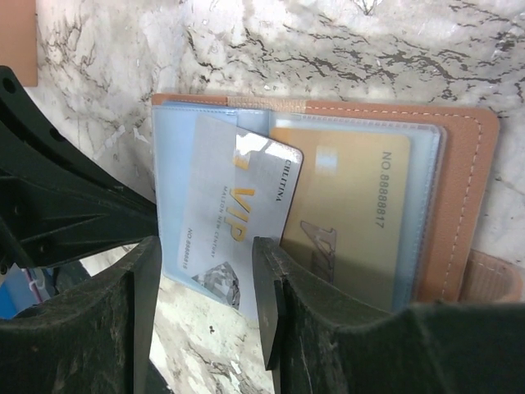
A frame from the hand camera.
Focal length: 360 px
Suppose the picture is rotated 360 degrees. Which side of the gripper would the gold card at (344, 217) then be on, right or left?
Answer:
right
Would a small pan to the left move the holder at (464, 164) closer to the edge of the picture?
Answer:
yes
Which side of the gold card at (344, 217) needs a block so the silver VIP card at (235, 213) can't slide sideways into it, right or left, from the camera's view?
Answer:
left
